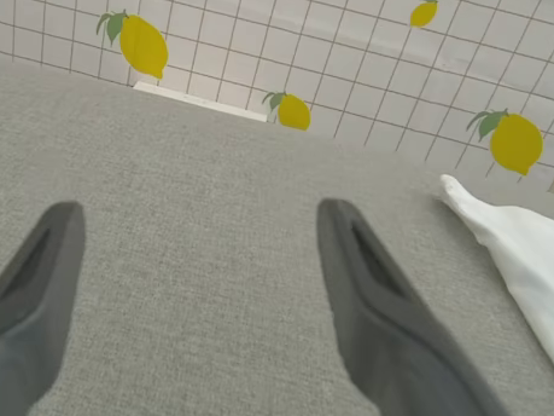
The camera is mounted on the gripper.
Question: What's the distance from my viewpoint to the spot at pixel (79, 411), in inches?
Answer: roughly 8.1in

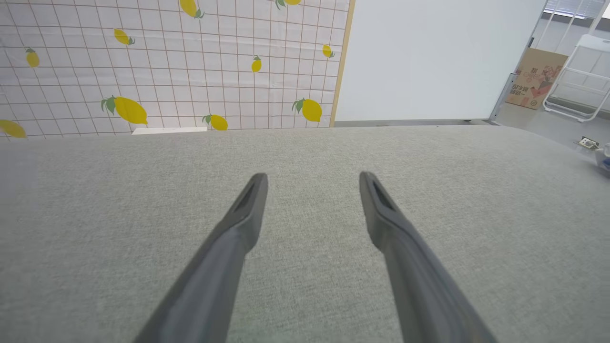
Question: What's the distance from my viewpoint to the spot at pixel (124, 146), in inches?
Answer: roughly 11.0in

